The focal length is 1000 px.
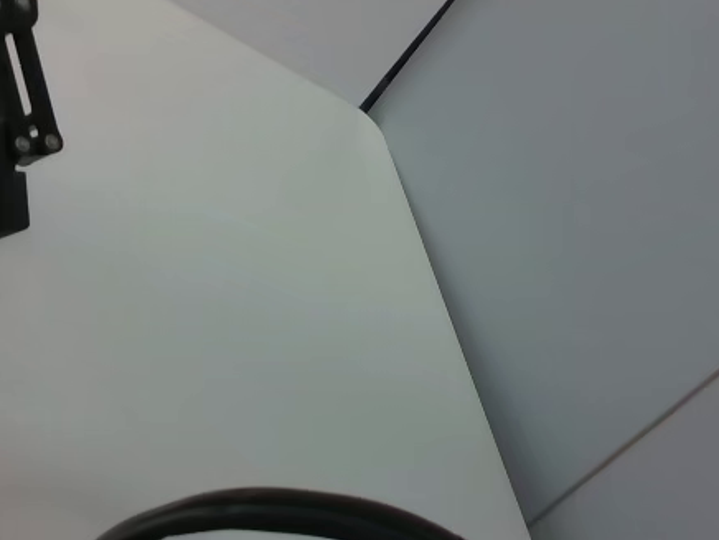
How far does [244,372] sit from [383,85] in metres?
0.41

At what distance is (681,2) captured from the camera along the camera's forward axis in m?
0.59

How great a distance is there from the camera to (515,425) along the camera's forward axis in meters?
0.59

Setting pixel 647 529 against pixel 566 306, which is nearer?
pixel 647 529

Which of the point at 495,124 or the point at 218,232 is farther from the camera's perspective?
the point at 495,124

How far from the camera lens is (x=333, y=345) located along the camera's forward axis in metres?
0.54

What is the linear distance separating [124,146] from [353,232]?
0.560ft

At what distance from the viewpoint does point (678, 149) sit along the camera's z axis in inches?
21.96

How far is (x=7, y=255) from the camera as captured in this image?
1.403 feet

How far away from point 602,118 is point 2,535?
16.81 inches

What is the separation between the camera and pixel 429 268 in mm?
691

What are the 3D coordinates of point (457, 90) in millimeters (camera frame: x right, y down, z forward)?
(72, -133, 744)

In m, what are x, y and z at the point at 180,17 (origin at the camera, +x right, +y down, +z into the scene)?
(-0.129, -0.182, 0.722)

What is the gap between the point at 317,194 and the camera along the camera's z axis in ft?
2.17

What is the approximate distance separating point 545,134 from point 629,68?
0.07 metres

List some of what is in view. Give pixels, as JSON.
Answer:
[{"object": "handle", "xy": [277, 521]}]

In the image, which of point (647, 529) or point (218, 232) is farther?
point (218, 232)

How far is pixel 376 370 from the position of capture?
55.5cm
